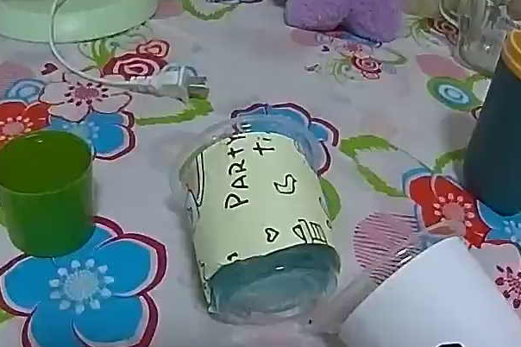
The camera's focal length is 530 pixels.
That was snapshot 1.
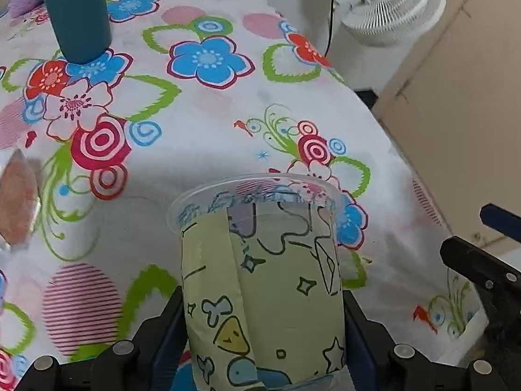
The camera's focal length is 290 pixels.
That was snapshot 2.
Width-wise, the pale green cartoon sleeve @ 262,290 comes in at 5 centimeters.
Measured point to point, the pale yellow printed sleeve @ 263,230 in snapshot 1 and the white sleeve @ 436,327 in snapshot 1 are 8 centimeters apart.
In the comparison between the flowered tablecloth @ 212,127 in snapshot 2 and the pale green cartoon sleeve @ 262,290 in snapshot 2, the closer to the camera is the pale green cartoon sleeve.
